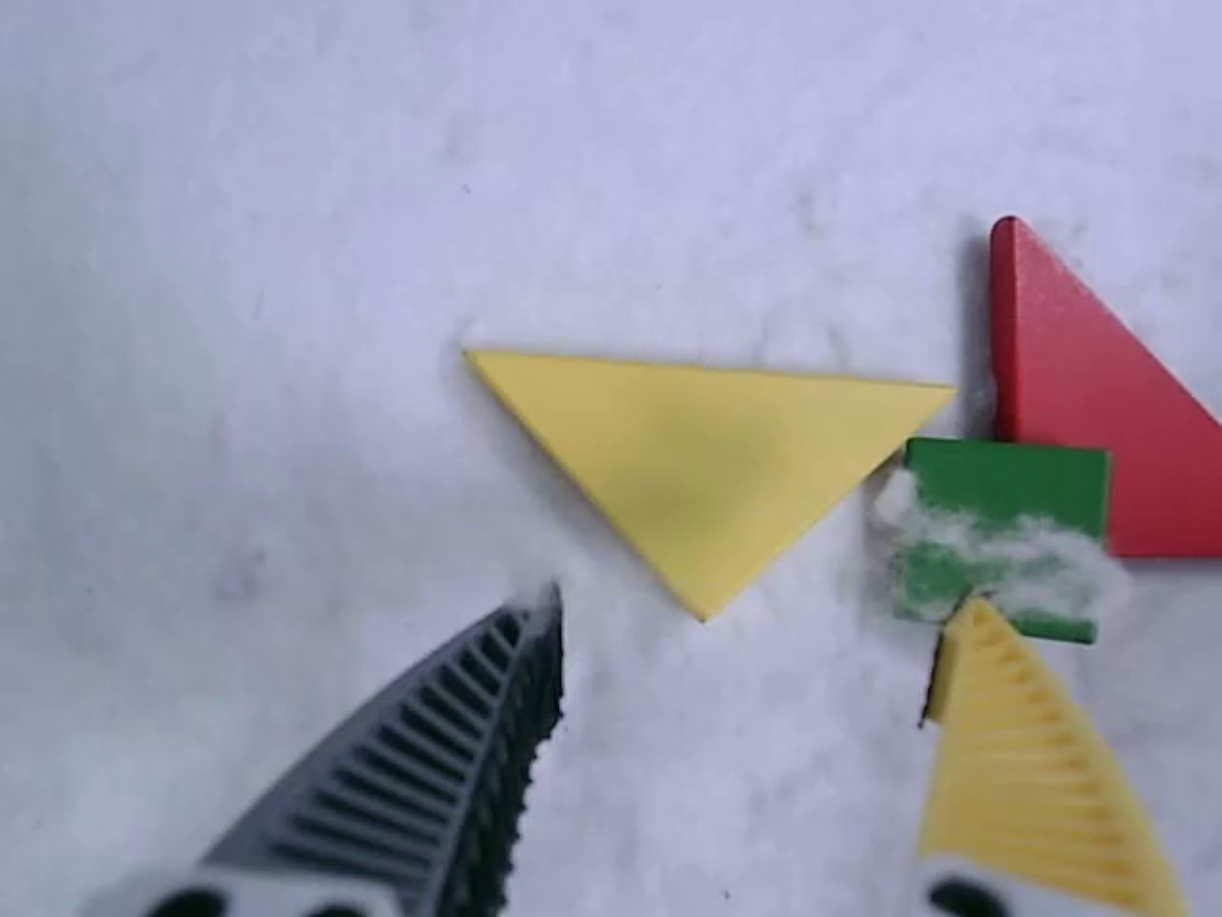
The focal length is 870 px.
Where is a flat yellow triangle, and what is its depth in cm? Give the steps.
Position in the image: (709, 459)
Endpoints: (691, 611), (709, 367)
Apparent size = √((709 − 691)² + (611 − 367)²) = 245 px
Physical size ≈ 4.2 cm
Distance = focal length × physical size ÷ apparent size = 870 × 4.2 ÷ 245 = 14.9 cm
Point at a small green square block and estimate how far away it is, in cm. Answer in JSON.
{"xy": [1003, 526], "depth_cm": 14.8}
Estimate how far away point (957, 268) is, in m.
0.161
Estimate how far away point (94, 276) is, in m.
0.148
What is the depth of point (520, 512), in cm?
15.4
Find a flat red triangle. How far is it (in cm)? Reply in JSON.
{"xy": [1089, 421], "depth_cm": 15.6}
